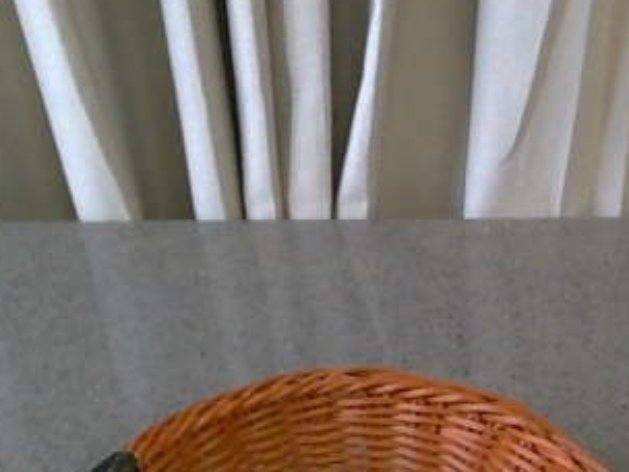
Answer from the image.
Question: Which of point <553, 365> and point <276, 156> is at the front, depth-wise?
Answer: Point <553, 365>

Question: What distance is point <603, 203> from the camera at? No need to be exact.
Answer: Approximately 62cm

Question: At what distance from the camera does point <207, 212> appear? No need to be exact.
Answer: Approximately 67cm

Question: Find the depth of point <611, 226>. No need to be exact.
Answer: Approximately 61cm

